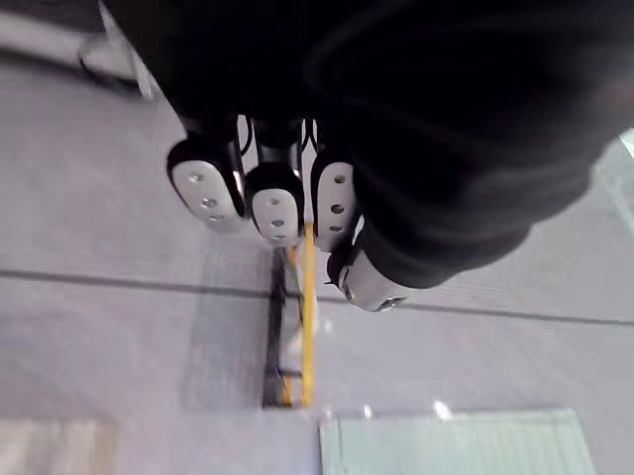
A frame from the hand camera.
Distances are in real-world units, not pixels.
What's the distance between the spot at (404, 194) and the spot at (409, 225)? Approx. 9 millimetres.
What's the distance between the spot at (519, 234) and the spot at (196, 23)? Approx. 87 millimetres.
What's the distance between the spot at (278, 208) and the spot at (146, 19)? Approx. 58 millimetres.
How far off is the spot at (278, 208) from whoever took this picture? Approx. 103 millimetres.
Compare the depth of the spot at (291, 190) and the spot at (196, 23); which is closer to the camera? The spot at (196, 23).
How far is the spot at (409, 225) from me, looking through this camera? Approx. 72 millimetres.
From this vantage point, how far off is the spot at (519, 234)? Approx. 75 millimetres.
